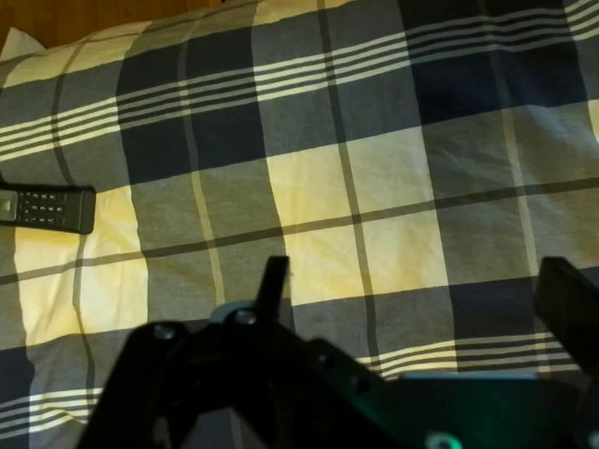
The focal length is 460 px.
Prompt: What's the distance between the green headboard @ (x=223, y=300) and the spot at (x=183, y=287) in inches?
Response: I can't see the green headboard here.

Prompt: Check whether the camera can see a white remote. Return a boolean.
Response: False

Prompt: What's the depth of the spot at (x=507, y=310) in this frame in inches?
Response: 16.5in, roughly.

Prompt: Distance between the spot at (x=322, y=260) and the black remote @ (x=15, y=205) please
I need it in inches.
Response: My estimate is 13.9in.

